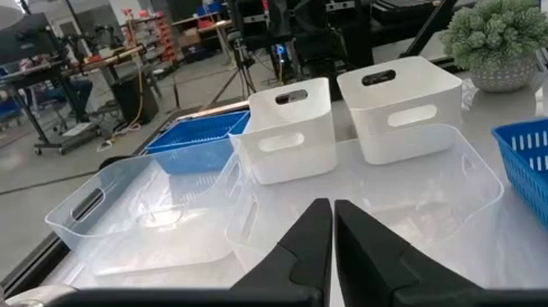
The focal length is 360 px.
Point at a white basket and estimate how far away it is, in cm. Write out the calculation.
Position in the image: (285, 146)
Opposite edges: (233, 144), (332, 123)
Span in the image = sqrt((332 - 233)**2 + (144 - 123)**2) = 101 px
Actual span ~ 13.9 cm
Depth = focal length * actual span / span in the image = 360 * 13.9 / 101 = 49.5 cm
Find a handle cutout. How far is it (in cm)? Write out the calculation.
Position in the image: (412, 115)
Opposite edges: (387, 121), (436, 110)
Span in the image = sqrt((436 - 387)**2 + (121 - 110)**2) = 50 px
Actual span ~ 6.4 cm
Depth = focal length * actual span / span in the image = 360 * 6.4 / 50 = 46.1 cm
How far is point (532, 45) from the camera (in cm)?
56.7
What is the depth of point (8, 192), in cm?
284.4
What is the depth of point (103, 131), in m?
3.56
